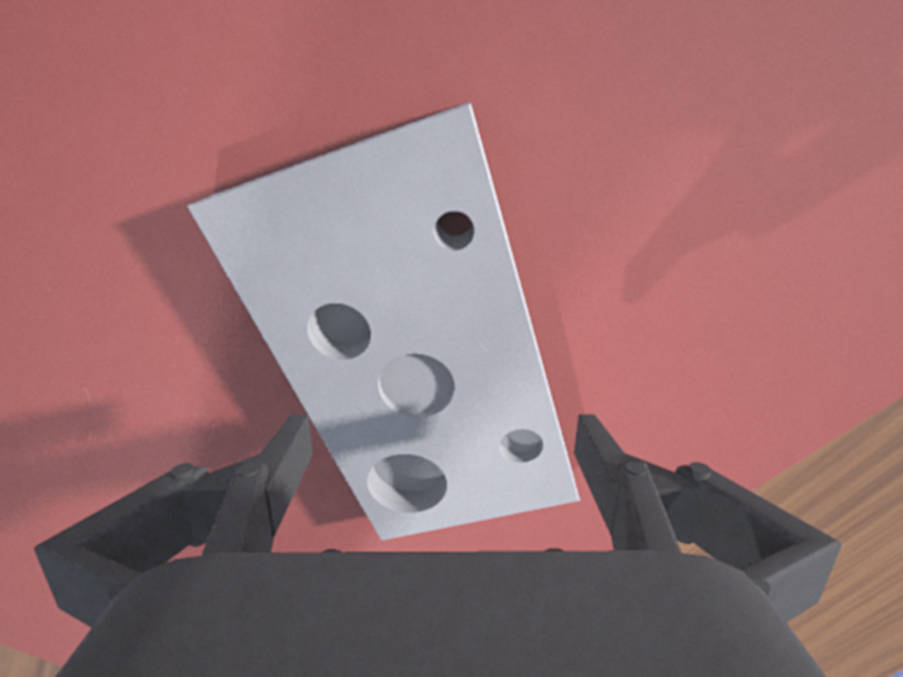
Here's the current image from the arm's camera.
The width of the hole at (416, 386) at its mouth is 0.027 metres.
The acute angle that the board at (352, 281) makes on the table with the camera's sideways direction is 72°.
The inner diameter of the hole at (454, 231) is 0.012 metres.
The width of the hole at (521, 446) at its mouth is 0.016 metres.
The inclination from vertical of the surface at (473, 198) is 90°.
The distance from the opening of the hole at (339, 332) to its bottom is 0.010 metres.
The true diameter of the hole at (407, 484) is 0.032 metres.
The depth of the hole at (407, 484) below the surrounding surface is 0.011 metres.
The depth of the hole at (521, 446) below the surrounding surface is 0.006 metres.
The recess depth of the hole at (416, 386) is 0.003 metres.
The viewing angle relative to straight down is 28°.
